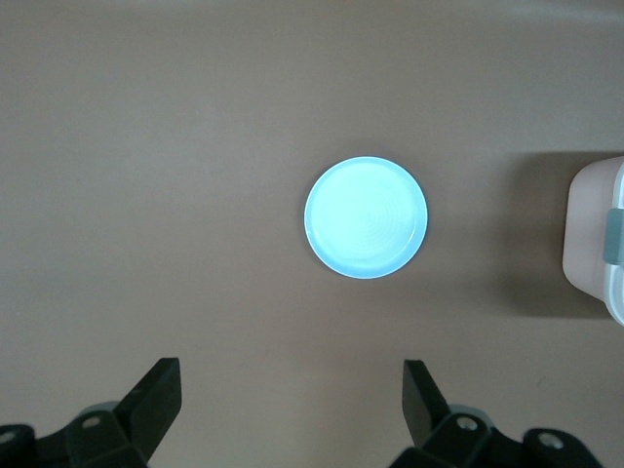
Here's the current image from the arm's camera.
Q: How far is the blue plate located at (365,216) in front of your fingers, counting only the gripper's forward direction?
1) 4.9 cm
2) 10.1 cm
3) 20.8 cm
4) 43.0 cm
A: 4)
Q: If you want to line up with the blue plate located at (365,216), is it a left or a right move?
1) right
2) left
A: 1)
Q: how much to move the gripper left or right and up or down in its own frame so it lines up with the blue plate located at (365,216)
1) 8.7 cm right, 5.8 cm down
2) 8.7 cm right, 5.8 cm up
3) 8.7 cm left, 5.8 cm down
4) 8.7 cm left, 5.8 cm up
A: 2)
